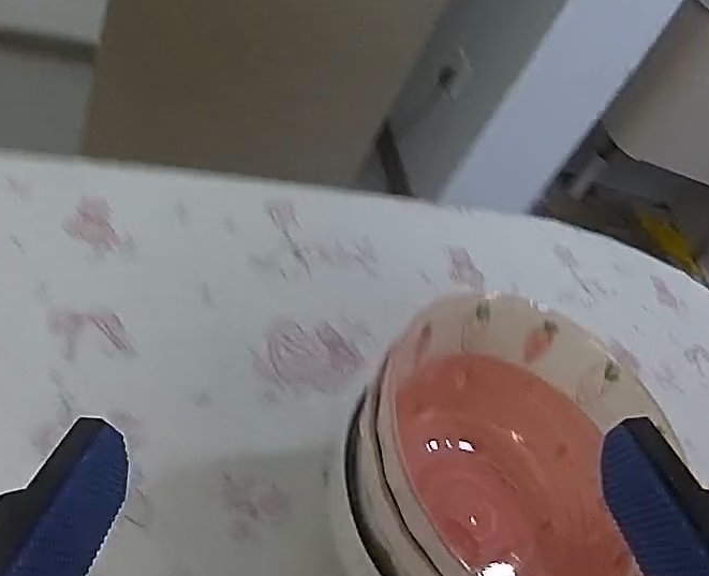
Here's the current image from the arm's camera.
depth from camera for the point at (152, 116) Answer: 104 cm
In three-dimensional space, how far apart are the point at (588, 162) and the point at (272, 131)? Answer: 122 cm
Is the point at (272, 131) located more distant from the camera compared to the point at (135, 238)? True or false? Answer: true
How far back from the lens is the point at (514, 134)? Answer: 133 cm
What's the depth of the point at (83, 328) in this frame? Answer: 25 cm
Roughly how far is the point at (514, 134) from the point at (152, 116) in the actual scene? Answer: 73 cm
